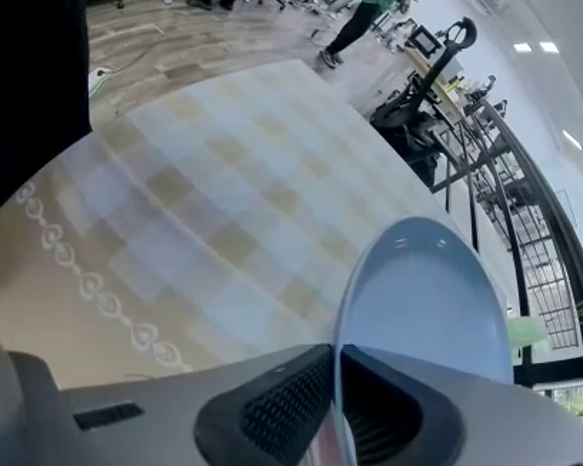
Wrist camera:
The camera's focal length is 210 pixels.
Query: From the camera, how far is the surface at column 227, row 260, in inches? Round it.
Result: Relative to the camera, the surface at column 227, row 260 sits at a depth of 7 in.
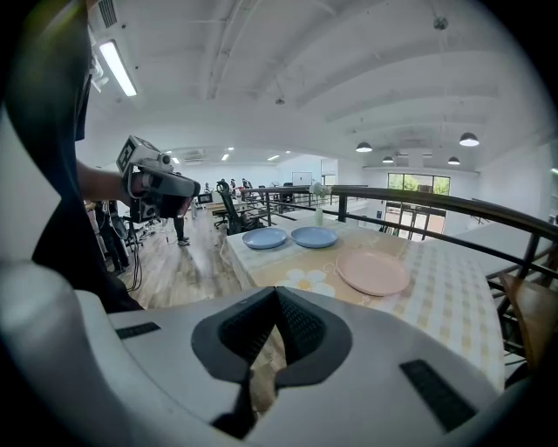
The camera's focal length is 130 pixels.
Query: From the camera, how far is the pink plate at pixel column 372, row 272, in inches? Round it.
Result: Relative to the camera, the pink plate at pixel column 372, row 272 sits at a depth of 15 in.
